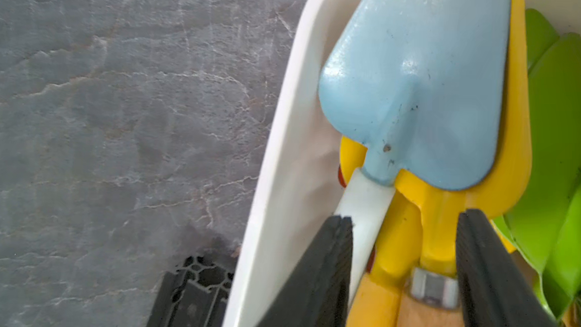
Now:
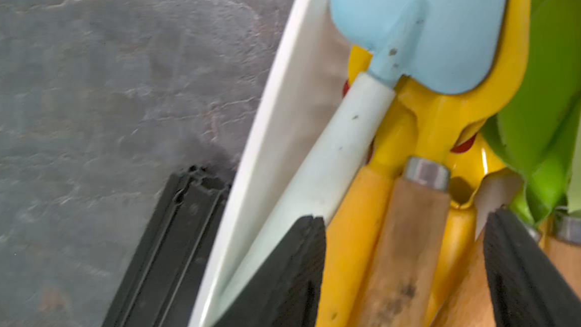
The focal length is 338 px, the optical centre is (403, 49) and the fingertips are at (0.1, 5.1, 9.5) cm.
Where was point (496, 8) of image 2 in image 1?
[494, 95]
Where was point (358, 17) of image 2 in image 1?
[349, 107]
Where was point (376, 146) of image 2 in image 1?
[377, 250]
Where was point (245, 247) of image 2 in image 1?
out of view
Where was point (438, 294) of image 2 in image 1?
out of view
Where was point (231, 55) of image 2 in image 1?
[222, 132]
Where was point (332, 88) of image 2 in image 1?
[327, 168]
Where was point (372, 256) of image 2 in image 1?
out of view
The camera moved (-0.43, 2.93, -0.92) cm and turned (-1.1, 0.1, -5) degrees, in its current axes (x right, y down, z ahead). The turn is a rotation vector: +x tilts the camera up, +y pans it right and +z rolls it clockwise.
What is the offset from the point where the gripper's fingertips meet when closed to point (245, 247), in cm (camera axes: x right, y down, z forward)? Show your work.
In image 1: out of view, so can't triangulate
Depth by eye ≈ 13.7 cm
Right of the camera ≈ -6.4 cm
Down from the camera ≈ 7.5 cm
Offset = (right, down, depth) - fingertips = (-6.4, 7.5, 13.7) - (0.1, 5.1, 9.5) = (-6.5, 2.4, 4.2) cm
Would the fingertips close on that exact spot? no
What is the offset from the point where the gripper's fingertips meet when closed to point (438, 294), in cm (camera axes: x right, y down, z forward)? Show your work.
In image 1: out of view, so can't triangulate
Depth by eye ≈ 13.6 cm
Right of the camera ≈ 1.4 cm
Down from the camera ≈ 9.2 cm
Offset = (right, down, depth) - fingertips = (1.4, 9.2, 13.6) - (0.1, 5.1, 9.5) = (1.3, 4.1, 4.1) cm
Would the fingertips close on that exact spot? no
